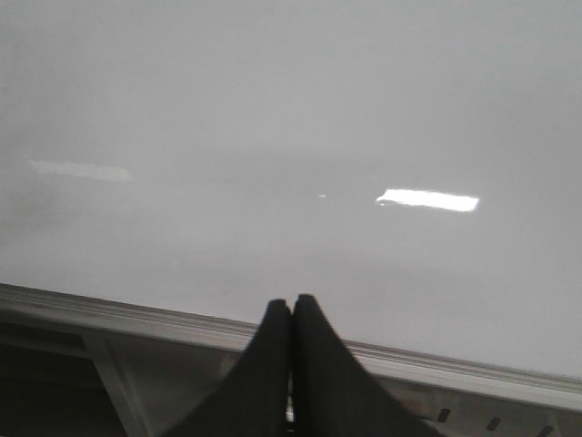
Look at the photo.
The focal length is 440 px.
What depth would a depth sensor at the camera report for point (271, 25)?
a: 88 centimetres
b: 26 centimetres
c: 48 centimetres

b

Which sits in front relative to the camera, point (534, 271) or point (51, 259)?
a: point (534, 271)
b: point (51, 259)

a

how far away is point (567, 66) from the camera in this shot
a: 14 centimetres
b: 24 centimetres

b

